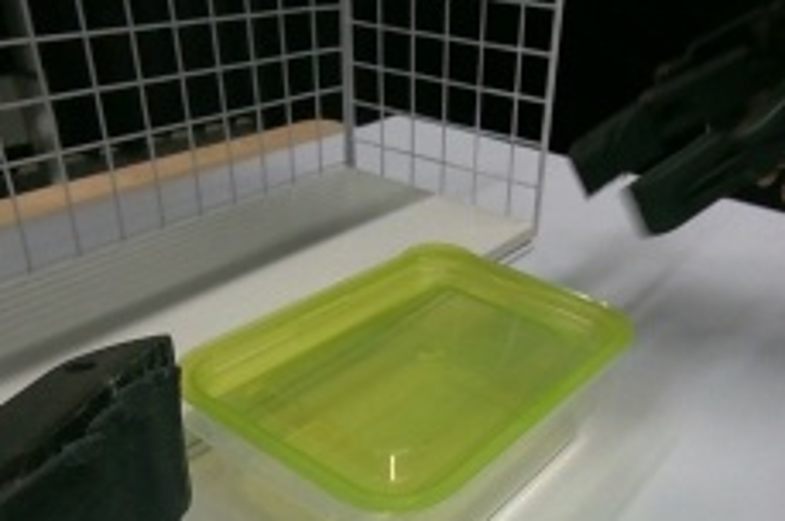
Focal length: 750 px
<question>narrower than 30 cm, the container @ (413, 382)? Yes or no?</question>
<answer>Yes</answer>
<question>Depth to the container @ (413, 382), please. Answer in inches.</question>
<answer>11 in</answer>
